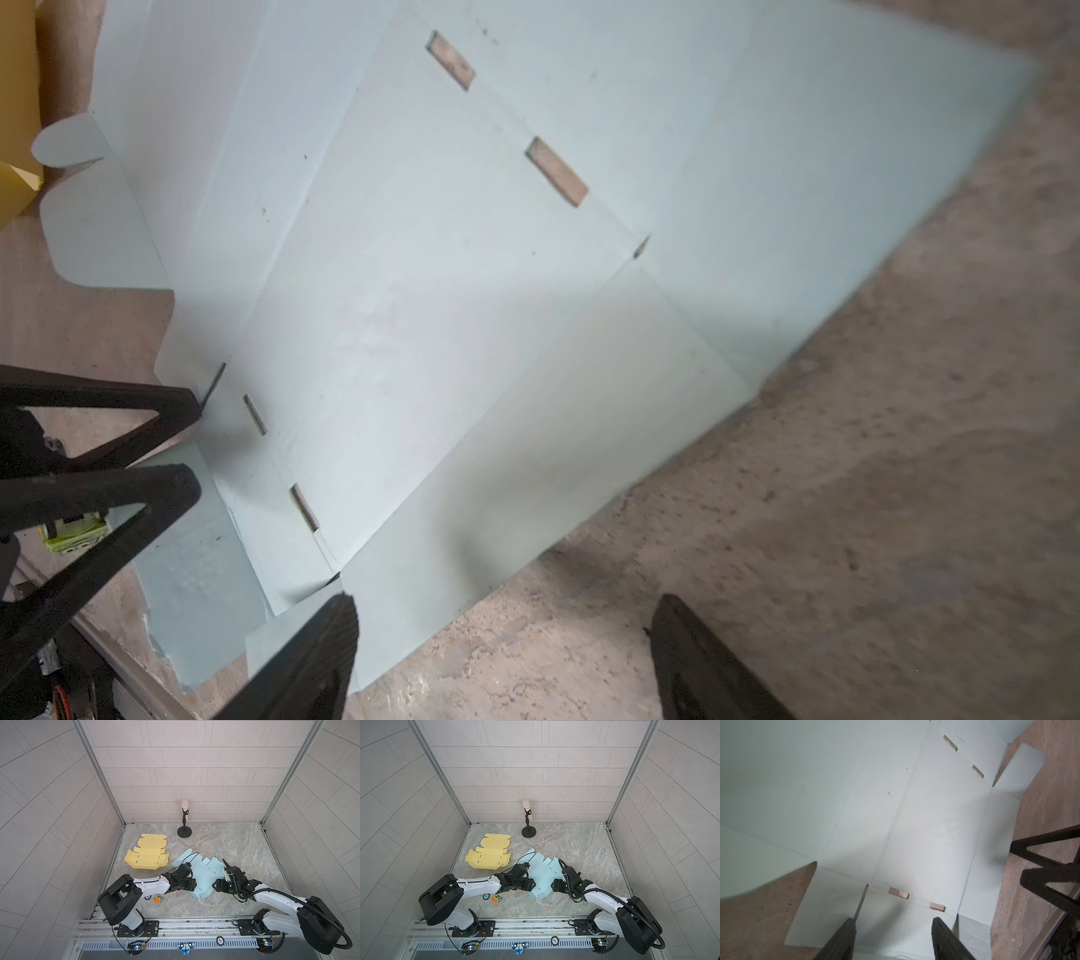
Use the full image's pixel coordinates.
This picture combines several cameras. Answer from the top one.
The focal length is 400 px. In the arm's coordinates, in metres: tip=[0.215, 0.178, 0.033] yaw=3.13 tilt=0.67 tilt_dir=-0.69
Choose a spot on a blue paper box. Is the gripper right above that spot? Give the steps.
Blue paper box: at (470, 280)
Going straight down, the gripper lands at: (533, 575)
Offset right in the image ≈ -0.017 m
Offset up in the image ≈ 0.077 m
Image right, in the arm's axes = (cos(yaw), sin(yaw)) = (cos(3.13), sin(3.13)) = (-1.000, 0.012)
Image up, in the arm's axes = (-sin(yaw), cos(yaw)) = (-0.012, -1.000)
Move = offset right × image right + offset up × image up = -0.017 × (-1.000, 0.012) + 0.077 × (-0.012, -1.000) = (0.016, -0.077) m
Goal = tip + move = (0.215, 0.178) + (0.016, -0.077) = (0.231, 0.101) m
Length of the move = √(0.016² + (-0.077)²) = 0.079 m
Lined up (within 0.02 m)? 0.079 ≥ 0.02, so no
